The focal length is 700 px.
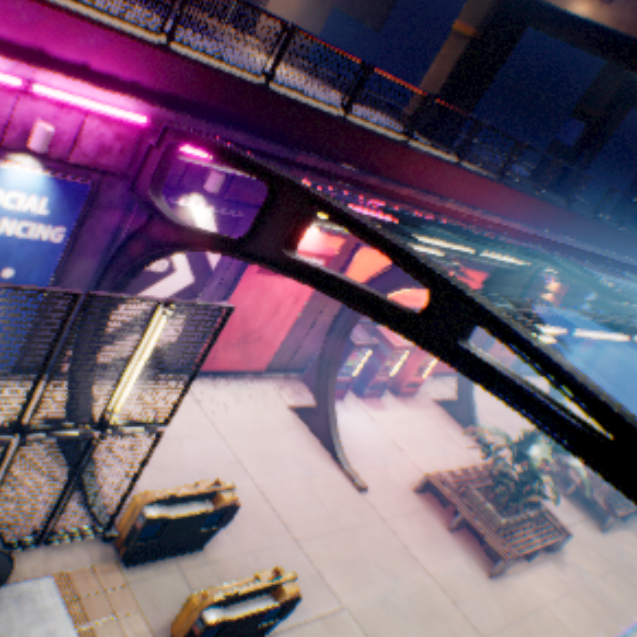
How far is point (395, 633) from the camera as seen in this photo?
13.8 metres

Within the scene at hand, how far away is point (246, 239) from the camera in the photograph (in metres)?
9.89

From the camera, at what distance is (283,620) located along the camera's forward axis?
1247 cm

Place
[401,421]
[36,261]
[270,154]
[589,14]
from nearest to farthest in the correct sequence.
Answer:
[36,261] → [270,154] → [401,421] → [589,14]

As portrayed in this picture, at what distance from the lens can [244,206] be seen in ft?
48.4

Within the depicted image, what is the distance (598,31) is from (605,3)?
1.18 meters

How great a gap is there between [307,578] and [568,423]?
26.9ft

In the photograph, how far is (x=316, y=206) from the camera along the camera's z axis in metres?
9.06

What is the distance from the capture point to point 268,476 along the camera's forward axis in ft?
51.4

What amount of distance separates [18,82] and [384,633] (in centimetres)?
1154

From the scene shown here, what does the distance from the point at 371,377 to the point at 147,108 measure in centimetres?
1172

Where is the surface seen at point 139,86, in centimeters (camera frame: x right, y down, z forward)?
(-308, -395, 1137)

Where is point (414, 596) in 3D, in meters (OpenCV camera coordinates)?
(1.84, 5.63, 15.04)

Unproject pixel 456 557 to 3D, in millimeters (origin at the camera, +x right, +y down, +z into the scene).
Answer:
(3041, 5459, 17091)

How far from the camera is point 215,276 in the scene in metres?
15.6

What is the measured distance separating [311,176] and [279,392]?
7139mm

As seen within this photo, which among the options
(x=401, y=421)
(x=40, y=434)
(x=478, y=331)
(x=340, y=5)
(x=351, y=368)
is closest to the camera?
(x=40, y=434)

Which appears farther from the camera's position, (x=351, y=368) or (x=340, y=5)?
(x=340, y=5)

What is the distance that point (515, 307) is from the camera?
8.58 meters

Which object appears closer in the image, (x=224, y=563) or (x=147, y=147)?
(x=147, y=147)

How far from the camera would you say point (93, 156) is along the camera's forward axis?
1159 cm

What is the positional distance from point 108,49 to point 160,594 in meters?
8.83

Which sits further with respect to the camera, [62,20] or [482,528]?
[482,528]
